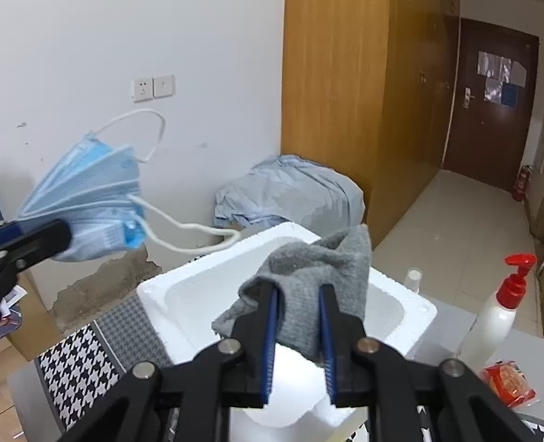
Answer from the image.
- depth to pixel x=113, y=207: 14 cm
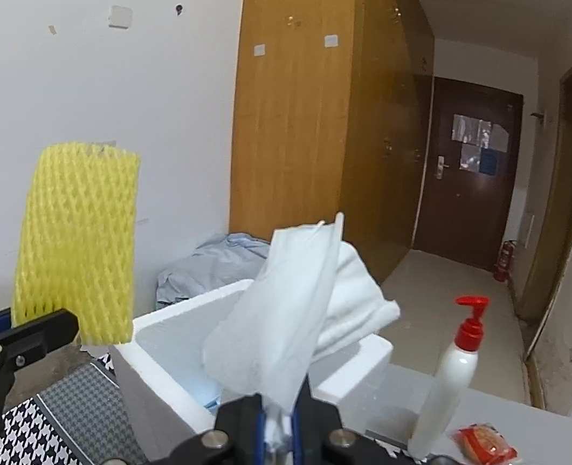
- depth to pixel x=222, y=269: 137 cm
